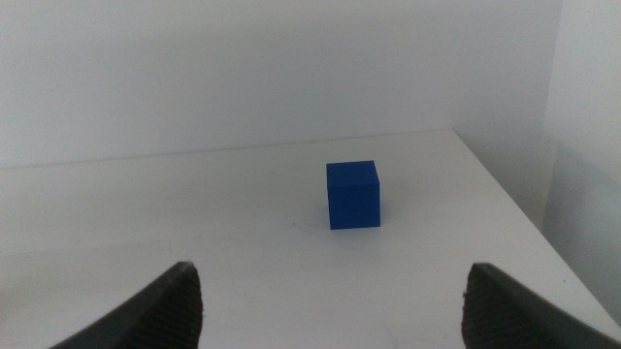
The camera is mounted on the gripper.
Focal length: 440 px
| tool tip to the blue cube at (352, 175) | 32.9 cm |
